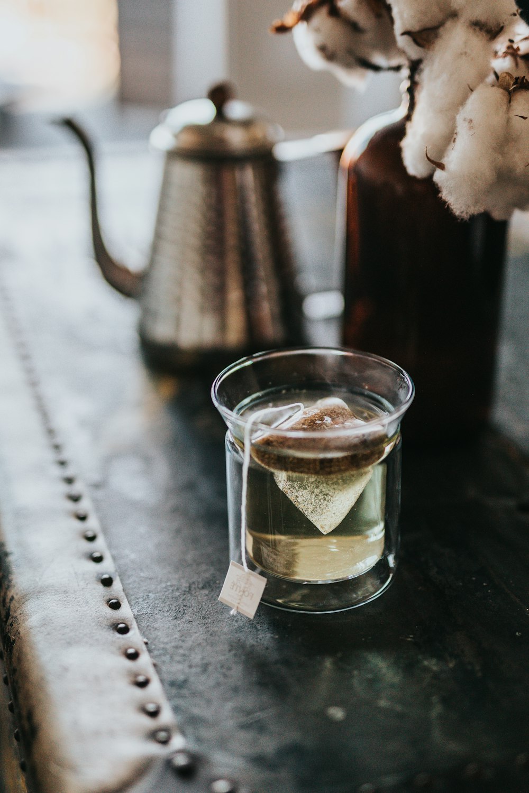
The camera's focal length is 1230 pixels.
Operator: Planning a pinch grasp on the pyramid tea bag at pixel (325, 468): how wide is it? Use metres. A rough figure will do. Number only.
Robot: 0.05
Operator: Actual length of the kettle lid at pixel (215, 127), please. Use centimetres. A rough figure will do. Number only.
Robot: 7
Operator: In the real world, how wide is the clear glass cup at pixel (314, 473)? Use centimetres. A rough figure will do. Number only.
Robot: 8
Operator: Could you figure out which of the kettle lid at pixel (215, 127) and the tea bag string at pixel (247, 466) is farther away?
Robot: kettle lid
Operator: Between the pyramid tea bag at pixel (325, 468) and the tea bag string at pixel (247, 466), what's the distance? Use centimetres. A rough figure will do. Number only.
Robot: 3
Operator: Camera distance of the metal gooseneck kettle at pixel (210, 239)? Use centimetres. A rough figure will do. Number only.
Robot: 73
